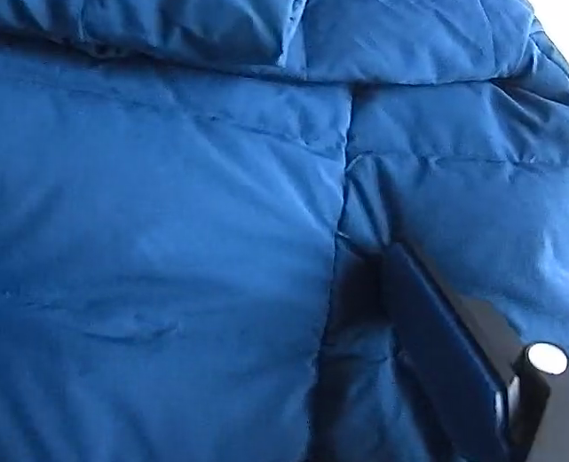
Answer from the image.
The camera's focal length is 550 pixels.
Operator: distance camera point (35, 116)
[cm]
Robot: 11.3
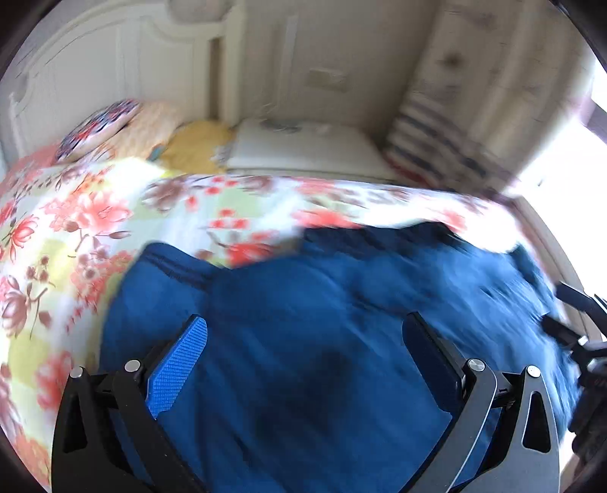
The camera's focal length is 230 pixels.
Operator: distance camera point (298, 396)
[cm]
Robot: 11.3
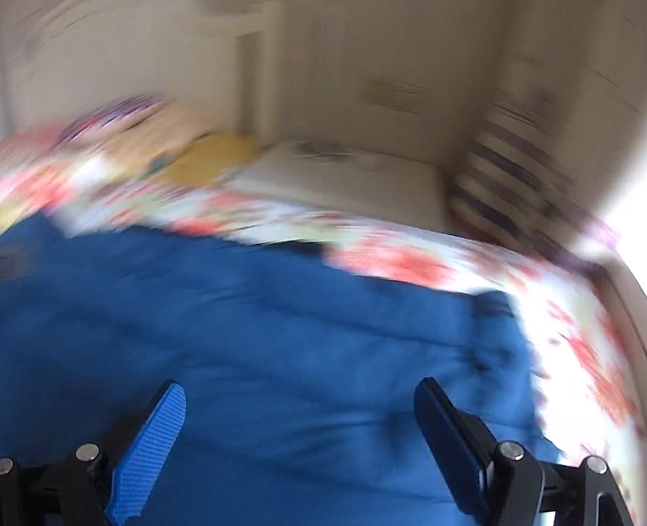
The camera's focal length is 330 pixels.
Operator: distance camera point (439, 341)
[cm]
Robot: 20.7
